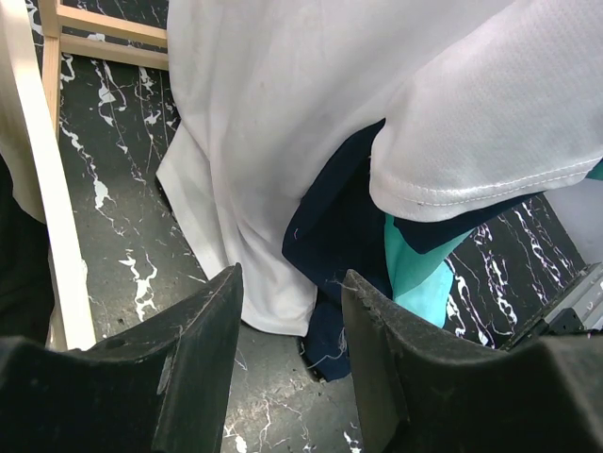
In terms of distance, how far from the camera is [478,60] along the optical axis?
0.417ft

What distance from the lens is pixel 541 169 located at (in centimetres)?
15.4

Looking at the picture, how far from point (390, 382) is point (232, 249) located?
0.30m

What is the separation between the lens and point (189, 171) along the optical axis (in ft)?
1.21

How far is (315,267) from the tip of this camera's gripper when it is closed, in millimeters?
214

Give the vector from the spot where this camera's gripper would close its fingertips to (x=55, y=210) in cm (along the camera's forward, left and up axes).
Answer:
(2.0, 10.9, 2.7)

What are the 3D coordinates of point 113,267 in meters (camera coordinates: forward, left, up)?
(0.318, 0.157, -0.033)

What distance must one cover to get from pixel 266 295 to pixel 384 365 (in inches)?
11.44

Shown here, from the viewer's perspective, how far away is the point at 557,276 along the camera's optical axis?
0.62 meters

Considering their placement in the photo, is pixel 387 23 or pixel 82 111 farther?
pixel 82 111

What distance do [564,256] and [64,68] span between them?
795 mm

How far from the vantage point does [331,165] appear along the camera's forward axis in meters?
0.29

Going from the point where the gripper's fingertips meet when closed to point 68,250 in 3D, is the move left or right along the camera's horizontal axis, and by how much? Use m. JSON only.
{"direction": "left", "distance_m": 0.101}

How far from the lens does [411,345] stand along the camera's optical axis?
7.2 centimetres

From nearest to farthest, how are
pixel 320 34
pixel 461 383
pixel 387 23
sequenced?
pixel 461 383, pixel 387 23, pixel 320 34

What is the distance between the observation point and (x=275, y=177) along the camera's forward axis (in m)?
0.31

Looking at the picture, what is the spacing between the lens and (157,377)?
62 mm

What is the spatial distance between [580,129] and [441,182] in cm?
5.8

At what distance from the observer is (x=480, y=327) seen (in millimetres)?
492

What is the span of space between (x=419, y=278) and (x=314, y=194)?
0.459 feet

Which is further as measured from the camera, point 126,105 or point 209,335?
point 126,105

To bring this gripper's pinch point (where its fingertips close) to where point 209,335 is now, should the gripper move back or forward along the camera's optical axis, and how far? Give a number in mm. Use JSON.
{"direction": "back", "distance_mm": 54}

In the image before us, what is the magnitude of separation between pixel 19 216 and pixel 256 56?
21.5 cm

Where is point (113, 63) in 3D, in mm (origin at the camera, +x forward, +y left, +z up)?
(387, 192, 175)

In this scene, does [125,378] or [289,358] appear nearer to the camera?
[125,378]

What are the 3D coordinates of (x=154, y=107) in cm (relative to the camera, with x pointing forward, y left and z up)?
(39.1, 14.9, 13.0)

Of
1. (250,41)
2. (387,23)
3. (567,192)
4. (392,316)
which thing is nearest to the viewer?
(392,316)
